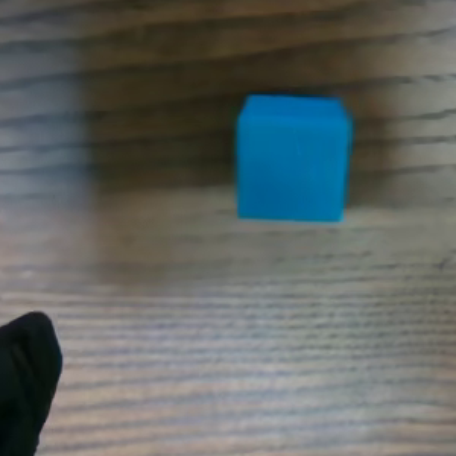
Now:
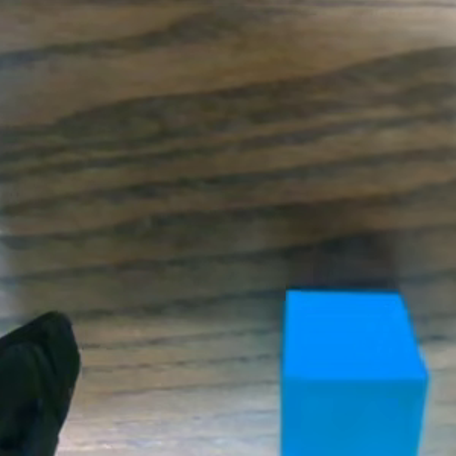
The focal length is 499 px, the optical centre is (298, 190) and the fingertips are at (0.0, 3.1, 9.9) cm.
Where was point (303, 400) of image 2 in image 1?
[255, 142]
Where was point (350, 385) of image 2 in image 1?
[290, 128]
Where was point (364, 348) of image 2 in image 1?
[302, 115]
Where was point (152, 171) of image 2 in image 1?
out of view
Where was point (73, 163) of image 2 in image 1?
out of view
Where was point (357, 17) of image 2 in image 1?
out of view
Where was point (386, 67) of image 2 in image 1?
out of view
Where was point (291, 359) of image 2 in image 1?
[246, 115]
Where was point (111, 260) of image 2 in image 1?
[109, 65]
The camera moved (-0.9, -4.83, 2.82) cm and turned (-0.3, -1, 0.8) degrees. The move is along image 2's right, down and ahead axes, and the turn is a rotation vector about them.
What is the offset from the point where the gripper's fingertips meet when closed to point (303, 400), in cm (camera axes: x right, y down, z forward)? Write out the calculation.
Match in image 1: (255, 142)
Lens distortion: small
Without the rotation = (255, 142) rotated by (0.3, 1, -0.8) degrees = (263, 140)
Disparity in y = 140 - 400 = -260 px
Pixels from centre = 140 - 190 = -50 px
Depth = (focal length * move down - pixels from centre * move ahead) / disparity = (499 * (-4.83) - (-50) * 2.82) / (-260) = (-2410.17 - (-141)) / (-260) = -2269.17 / (-260) = 8.7 cm
Right of the camera = (x - centre x) * depth / focal length = (303 - 298) * 8.7 / 499 = 0.1 cm
Down from the camera = (y - centre y) * depth / focal length = (400 - 190) * 8.7 / 499 = 3.7 cm
From the fingertips = (right, down, depth) - fingertips = (0.1, 3.7, 8.7) - (0.0, 3.1, 9.9) = (0.1, 0.6, -1.2) cm
Would closing now pinch that exact spot? yes
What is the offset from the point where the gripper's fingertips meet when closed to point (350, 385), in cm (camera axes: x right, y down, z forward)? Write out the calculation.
Match in image 1: (290, 128)
Lens distortion: small
Without the rotation = (290, 128) rotated by (0.3, 1, -0.8) degrees = (298, 125)
Disparity in y = 125 - 385 = -260 px
Pixels from centre = 125 - 190 = -65 px
Depth = (focal length * move down - pixels from centre * move ahead) / disparity = (499 * (-4.83) - (-65) * 2.82) / (-260) = (-2410.17 - (-183.3)) / (-260) = -2226.87 / (-260) = 8.6 cm
Right of the camera = (x - centre x) * depth / focal length = (350 - 298) * 8.6 / 499 = 0.9 cm
Down from the camera = (y - centre y) * depth / focal length = (385 - 190) * 8.6 / 499 = 3.4 cm
From the fingertips = (right, down, depth) - fingertips = (0.9, 3.4, 8.6) - (0.0, 3.1, 9.9) = (0.9, 0.3, -1.3) cm
Would closing now pinch that exact spot? yes
